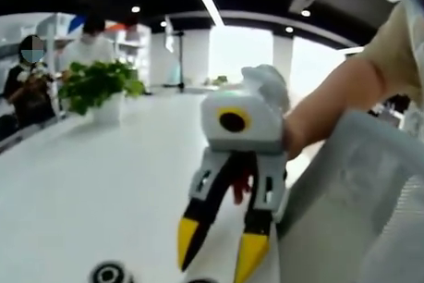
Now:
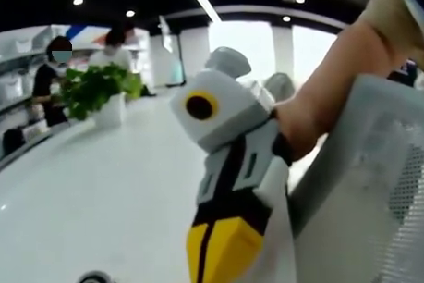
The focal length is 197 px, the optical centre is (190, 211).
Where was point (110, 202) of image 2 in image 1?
[116, 198]
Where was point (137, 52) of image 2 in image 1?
[137, 48]
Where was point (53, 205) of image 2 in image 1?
[57, 197]
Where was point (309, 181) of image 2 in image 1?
[296, 192]
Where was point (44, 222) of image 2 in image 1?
[50, 213]
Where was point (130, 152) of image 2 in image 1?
[132, 151]
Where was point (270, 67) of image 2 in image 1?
hidden
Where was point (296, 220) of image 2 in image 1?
[281, 225]
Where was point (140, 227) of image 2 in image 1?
[147, 222]
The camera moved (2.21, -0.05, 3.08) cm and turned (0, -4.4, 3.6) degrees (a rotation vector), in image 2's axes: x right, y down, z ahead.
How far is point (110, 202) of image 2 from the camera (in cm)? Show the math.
Match in image 1: (116, 198)
Lens distortion: too large to triangulate
Estimated depth ≈ 26.8 cm
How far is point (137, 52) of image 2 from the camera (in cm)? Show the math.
Match in image 1: (137, 48)
Lens distortion: too large to triangulate
Estimated depth ≈ 315.7 cm
